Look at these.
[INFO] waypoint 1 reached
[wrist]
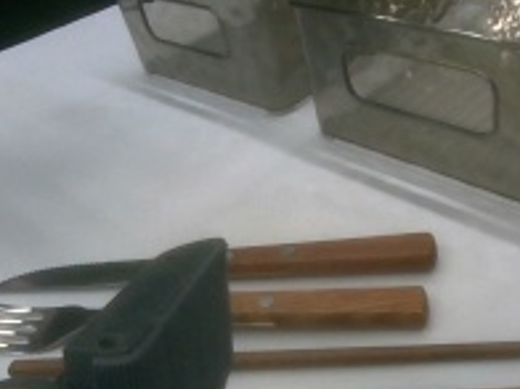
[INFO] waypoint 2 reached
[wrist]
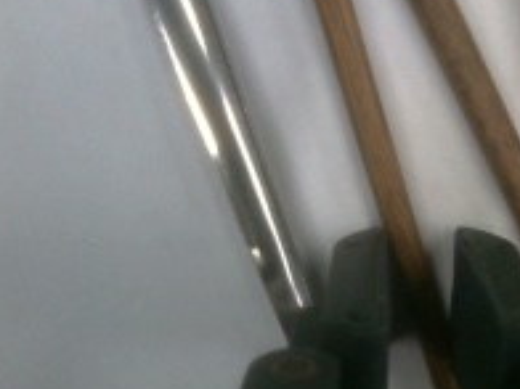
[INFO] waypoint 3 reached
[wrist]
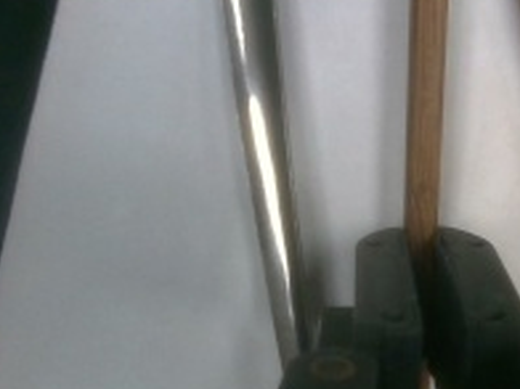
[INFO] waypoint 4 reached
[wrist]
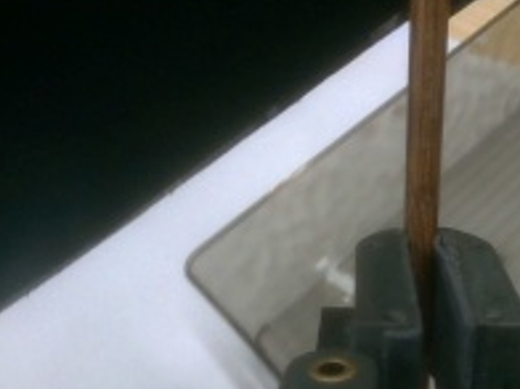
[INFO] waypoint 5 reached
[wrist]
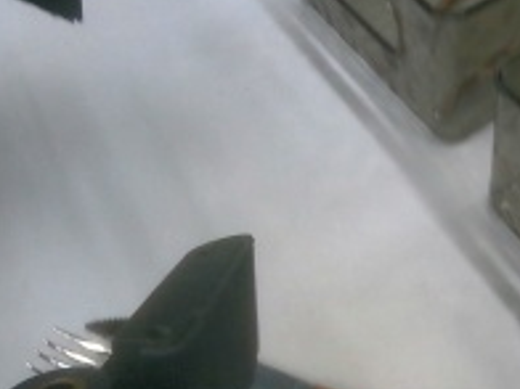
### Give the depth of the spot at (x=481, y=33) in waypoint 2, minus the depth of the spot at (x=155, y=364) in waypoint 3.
-2.1 centimeters

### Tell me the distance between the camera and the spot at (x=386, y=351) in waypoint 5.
22.1 centimeters

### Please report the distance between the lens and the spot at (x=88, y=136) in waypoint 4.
120.7 centimeters

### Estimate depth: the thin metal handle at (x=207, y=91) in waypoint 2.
10.6 centimeters

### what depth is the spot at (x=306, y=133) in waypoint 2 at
10.5 centimeters

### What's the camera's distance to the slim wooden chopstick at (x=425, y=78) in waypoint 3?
10.1 centimeters

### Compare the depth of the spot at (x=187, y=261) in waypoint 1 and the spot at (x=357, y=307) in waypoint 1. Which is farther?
the spot at (x=357, y=307) in waypoint 1

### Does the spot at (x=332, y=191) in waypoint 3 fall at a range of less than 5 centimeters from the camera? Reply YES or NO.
NO

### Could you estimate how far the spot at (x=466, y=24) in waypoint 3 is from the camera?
10.1 centimeters

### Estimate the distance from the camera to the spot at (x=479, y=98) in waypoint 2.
9.7 centimeters

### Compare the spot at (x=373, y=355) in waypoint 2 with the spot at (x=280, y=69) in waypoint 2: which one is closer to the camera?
the spot at (x=373, y=355) in waypoint 2

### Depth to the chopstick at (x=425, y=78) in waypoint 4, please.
8.2 centimeters

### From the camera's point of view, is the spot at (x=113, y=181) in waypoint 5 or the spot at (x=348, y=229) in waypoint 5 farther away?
the spot at (x=113, y=181) in waypoint 5

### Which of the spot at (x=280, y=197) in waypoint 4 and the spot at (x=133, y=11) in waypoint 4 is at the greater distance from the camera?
the spot at (x=133, y=11) in waypoint 4

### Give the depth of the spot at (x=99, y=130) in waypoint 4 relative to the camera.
121.2 centimeters

